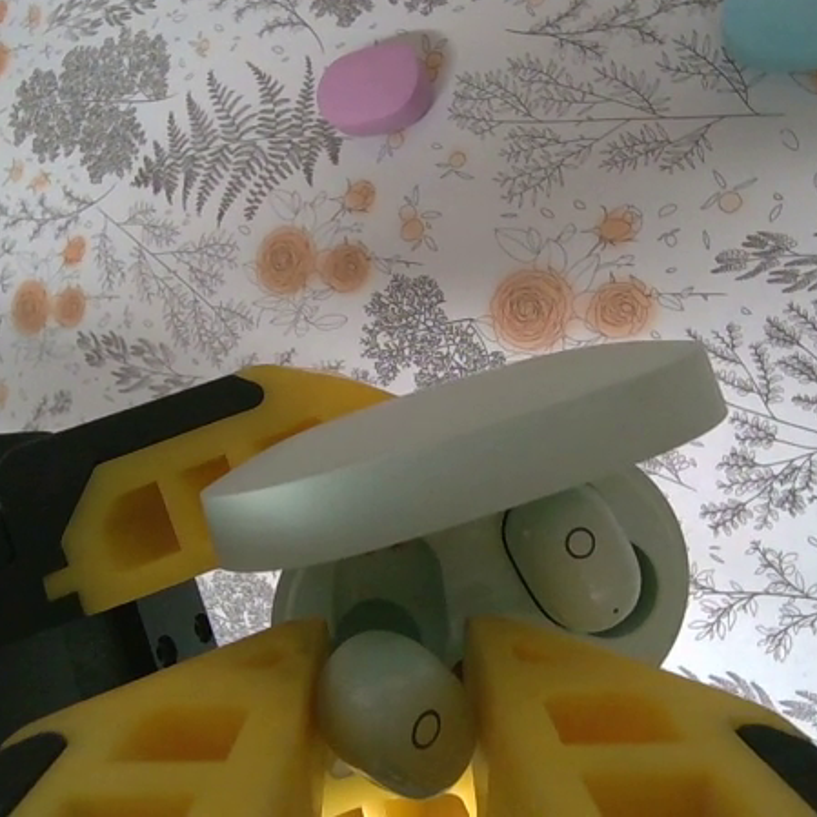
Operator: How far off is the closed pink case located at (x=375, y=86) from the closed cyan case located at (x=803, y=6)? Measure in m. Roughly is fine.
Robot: Close to 0.19 m.
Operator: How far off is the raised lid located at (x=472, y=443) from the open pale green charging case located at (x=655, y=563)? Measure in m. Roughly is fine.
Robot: Close to 0.05 m.
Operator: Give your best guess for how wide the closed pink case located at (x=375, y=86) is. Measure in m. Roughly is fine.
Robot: Looks like 0.06 m.
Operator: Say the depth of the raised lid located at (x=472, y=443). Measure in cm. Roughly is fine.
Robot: 6 cm or so.
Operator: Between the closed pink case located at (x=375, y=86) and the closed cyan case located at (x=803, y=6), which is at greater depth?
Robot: The closed pink case is further away.
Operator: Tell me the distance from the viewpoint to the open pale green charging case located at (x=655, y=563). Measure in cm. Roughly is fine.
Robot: I'd say 10 cm.
